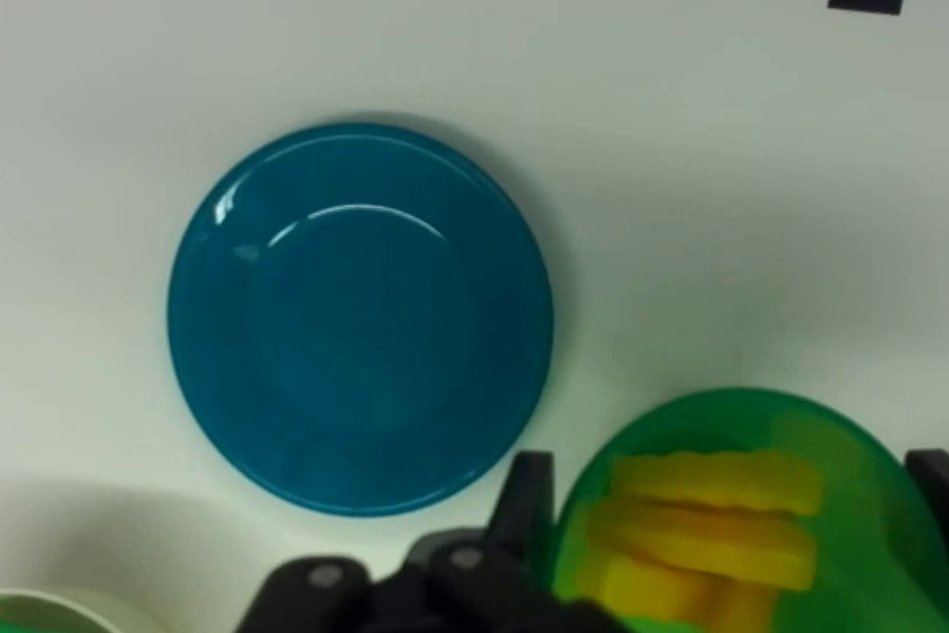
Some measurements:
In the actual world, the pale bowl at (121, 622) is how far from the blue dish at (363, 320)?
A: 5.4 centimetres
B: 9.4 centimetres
B: 9.4 centimetres
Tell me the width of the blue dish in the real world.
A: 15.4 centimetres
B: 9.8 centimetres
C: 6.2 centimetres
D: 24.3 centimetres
B: 9.8 centimetres
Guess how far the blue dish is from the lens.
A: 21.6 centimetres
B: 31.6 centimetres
A: 21.6 centimetres
